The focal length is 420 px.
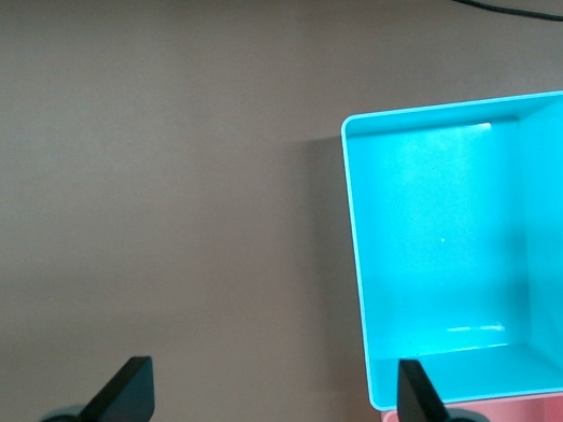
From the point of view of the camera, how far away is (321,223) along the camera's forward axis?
0.531 m

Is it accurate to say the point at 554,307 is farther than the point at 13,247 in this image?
No

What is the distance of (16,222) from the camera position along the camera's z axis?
0.558m

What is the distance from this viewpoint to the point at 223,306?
0.548 metres

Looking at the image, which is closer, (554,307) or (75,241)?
(554,307)

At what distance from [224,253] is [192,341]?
0.127 meters

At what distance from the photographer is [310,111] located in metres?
0.521

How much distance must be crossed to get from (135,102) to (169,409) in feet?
1.332

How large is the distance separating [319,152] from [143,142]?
0.222 m

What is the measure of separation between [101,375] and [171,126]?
344mm

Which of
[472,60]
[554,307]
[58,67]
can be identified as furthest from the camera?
[58,67]

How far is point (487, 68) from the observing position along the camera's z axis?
1.648ft

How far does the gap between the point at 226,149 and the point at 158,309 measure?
0.228 m

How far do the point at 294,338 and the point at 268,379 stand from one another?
66 millimetres

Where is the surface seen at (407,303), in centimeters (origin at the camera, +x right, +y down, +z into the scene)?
(16.4, 12.0, 53.1)

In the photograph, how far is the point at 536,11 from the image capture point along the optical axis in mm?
493

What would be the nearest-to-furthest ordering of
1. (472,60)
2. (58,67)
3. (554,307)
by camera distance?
(554,307)
(472,60)
(58,67)

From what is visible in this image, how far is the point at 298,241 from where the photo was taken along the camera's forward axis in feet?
1.755

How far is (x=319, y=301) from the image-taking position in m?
0.539

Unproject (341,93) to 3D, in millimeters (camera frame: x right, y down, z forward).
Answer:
(75, -147, 517)

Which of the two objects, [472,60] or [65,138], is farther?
[65,138]

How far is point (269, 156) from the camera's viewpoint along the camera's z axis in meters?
0.529

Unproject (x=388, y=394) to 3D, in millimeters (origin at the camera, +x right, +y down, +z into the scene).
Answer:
(122, 209, 463)
